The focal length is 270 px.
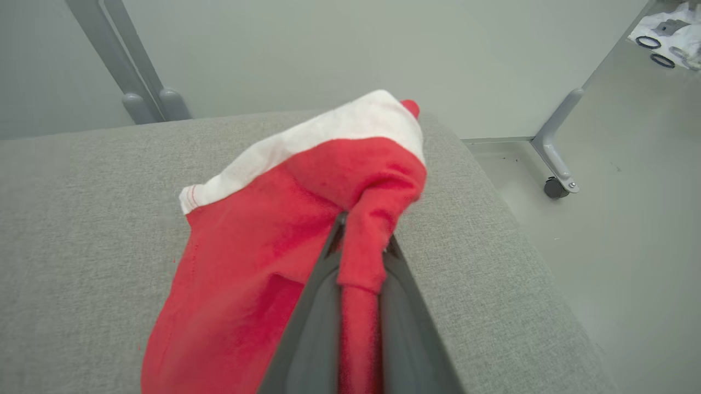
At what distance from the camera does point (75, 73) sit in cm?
44.9

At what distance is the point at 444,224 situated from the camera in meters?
0.246

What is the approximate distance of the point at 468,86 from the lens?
671 mm

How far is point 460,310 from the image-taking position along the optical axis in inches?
7.85

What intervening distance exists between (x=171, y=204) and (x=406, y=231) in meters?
0.200

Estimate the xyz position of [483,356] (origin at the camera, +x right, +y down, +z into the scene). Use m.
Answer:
(0.092, 0.110, 0.183)

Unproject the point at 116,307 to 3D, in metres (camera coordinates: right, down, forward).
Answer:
(-0.152, 0.073, 0.171)

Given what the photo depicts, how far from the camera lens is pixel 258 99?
58.5 centimetres

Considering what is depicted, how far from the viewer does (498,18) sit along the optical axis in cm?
54.7

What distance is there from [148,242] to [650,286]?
915mm

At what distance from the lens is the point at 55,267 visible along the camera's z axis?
18.1 cm

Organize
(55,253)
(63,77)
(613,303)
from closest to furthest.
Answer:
(55,253) → (63,77) → (613,303)

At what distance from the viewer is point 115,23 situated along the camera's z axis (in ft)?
1.360

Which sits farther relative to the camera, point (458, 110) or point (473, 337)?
point (458, 110)

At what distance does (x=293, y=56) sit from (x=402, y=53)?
0.752 feet

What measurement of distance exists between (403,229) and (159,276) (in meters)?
0.190

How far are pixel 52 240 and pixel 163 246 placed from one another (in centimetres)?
8.4

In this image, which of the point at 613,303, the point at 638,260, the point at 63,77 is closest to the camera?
the point at 63,77

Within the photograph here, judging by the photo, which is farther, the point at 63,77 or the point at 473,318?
the point at 63,77

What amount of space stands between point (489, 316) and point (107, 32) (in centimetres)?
65.5

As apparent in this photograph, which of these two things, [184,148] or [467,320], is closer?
[467,320]

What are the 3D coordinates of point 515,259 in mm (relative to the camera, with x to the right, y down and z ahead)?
(143, 55, 232)

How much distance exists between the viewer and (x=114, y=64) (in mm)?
460
